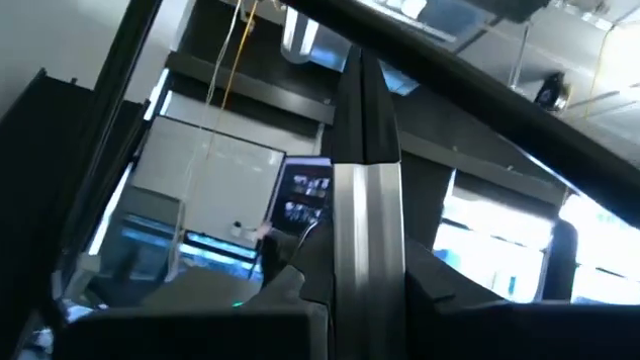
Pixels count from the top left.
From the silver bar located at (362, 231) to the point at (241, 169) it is 3.2 metres.
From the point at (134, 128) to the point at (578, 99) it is 4.1 metres.
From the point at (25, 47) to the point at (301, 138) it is 2.3 metres.
